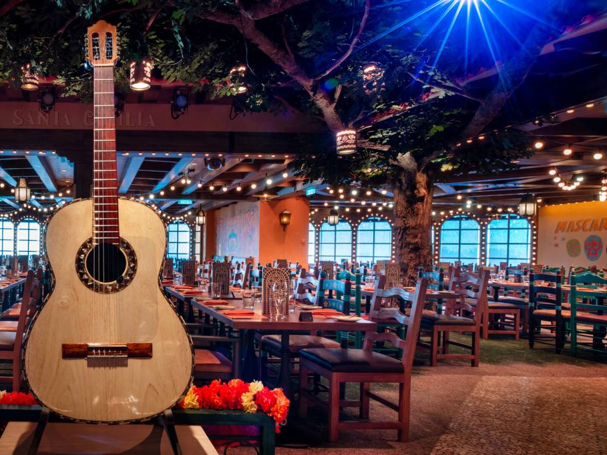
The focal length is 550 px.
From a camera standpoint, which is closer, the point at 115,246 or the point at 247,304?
the point at 115,246

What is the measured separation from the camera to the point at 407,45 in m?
4.58

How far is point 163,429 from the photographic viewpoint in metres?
1.72

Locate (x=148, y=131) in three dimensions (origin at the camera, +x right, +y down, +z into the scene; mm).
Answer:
(-2287, -1424, 8122)

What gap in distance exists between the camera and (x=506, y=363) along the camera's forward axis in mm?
6015

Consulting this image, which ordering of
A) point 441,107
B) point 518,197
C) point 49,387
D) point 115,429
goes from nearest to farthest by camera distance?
1. point 49,387
2. point 115,429
3. point 441,107
4. point 518,197

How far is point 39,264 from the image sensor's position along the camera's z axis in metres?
10.6

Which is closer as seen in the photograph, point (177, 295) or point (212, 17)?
point (212, 17)

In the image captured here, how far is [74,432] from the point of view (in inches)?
66.0

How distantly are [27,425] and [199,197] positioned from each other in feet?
47.1

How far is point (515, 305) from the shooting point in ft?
26.4

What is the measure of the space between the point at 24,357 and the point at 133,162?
9.90 meters

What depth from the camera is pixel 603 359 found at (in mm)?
6469

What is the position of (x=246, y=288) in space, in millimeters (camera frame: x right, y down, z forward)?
(-690, 733, 6629)

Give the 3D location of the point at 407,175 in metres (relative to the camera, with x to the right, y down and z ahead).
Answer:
(1.47, -0.74, 7.87)

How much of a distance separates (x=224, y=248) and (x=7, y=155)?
34.8 ft

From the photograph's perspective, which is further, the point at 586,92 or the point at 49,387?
the point at 586,92

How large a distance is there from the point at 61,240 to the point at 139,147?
697cm

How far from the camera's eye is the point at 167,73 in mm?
4846

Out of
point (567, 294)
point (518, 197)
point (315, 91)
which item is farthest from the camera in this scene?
point (518, 197)

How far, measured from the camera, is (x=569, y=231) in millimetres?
16022

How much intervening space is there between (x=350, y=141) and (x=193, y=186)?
391 inches

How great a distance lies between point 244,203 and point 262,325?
1442 centimetres
